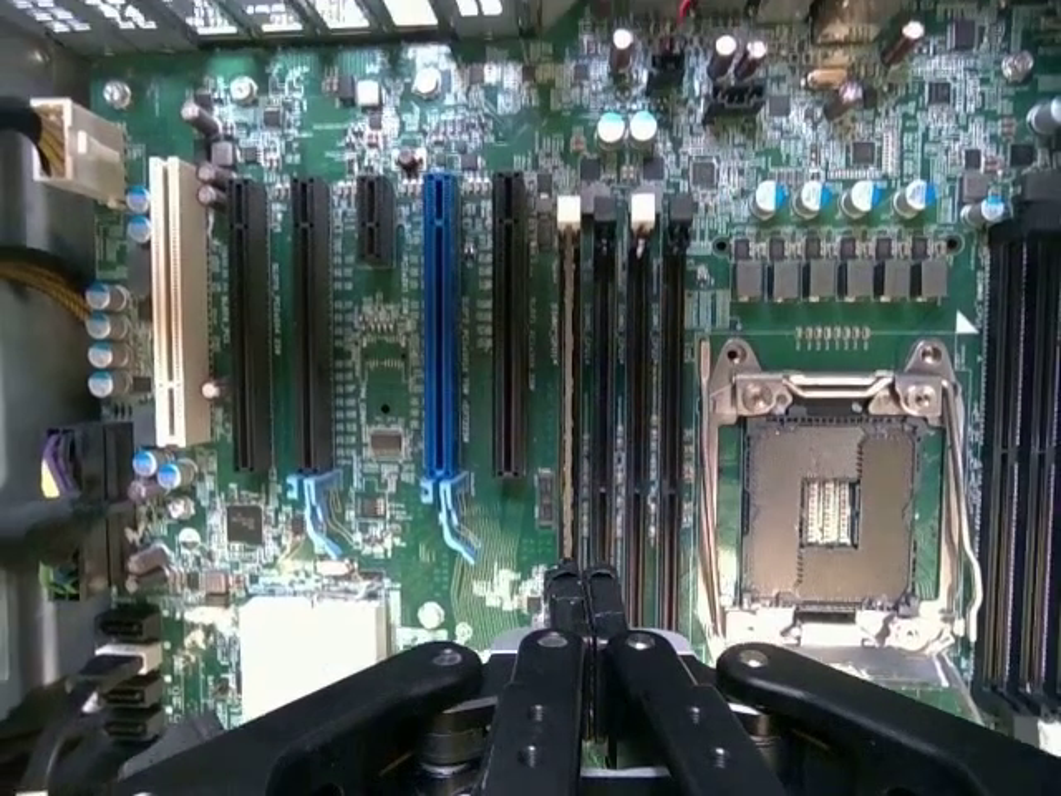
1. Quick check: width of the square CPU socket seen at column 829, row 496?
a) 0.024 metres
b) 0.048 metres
b
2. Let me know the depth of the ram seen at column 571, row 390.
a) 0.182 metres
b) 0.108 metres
a
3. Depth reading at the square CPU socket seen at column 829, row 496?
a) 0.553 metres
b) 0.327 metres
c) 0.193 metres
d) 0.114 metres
c
